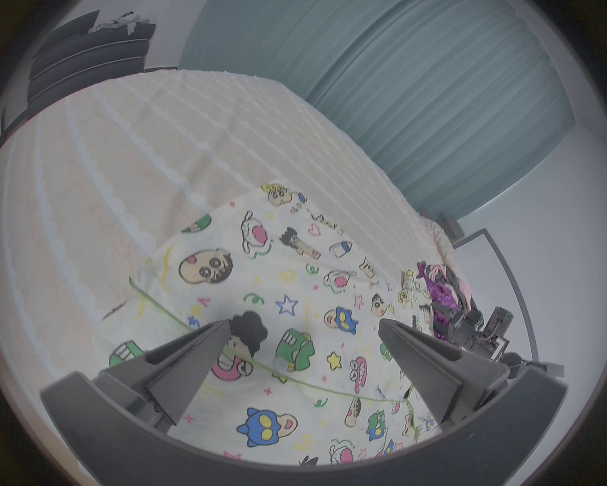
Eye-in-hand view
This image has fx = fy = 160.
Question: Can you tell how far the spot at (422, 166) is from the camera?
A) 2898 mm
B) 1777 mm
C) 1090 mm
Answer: C)

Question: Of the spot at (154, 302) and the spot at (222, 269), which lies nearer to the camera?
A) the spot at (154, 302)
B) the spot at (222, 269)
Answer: A)

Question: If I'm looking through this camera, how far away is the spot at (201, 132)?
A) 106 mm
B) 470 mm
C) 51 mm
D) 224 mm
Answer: D)

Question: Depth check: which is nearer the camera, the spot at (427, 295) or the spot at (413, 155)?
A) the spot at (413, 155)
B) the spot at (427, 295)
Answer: B)

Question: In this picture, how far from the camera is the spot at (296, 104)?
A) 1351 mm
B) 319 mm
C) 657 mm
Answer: C)

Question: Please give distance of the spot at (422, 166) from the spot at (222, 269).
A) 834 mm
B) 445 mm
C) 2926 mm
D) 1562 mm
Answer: D)

